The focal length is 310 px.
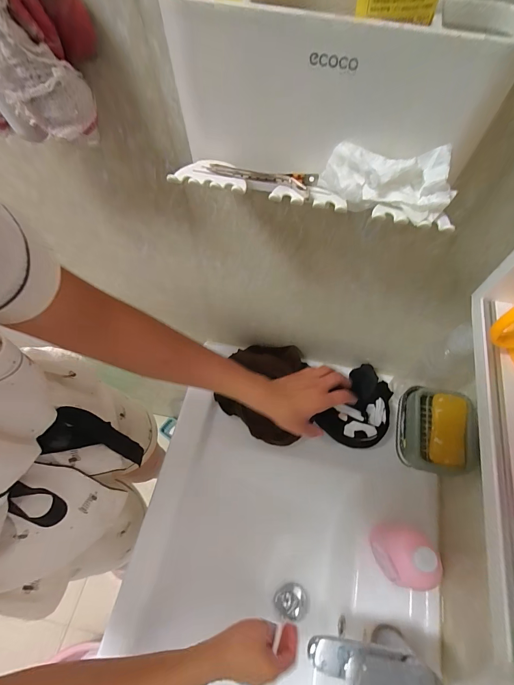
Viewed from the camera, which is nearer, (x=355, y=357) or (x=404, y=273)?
(x=404, y=273)

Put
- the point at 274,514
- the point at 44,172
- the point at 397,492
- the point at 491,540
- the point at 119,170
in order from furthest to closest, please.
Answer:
the point at 274,514
the point at 397,492
the point at 44,172
the point at 119,170
the point at 491,540

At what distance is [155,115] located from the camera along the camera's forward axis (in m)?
0.32

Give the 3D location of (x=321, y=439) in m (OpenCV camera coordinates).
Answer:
(0.124, 0.190, 0.579)

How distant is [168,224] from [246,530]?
1.825 ft

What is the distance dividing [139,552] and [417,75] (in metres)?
0.72

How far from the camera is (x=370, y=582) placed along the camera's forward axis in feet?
1.72

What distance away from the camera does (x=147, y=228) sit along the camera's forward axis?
0.45 meters

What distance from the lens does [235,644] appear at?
362mm

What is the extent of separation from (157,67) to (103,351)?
0.26 metres

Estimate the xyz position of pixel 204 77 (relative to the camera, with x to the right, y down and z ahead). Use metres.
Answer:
(-0.038, -0.196, 0.262)

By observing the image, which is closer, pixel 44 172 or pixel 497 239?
pixel 497 239

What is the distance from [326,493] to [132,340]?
0.46 m

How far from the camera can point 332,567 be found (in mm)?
550

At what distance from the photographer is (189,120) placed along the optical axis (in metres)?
0.31

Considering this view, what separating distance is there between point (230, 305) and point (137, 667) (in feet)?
1.58

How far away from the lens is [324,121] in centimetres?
25.3

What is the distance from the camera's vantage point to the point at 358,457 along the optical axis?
1.836 feet

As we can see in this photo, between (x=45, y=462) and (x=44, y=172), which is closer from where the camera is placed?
(x=45, y=462)

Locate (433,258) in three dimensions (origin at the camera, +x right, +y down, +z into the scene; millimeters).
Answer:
(209, -97, 375)

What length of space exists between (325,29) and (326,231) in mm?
194

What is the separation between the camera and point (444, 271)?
1.261 ft

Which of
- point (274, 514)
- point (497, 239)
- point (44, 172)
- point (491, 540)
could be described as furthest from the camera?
point (274, 514)
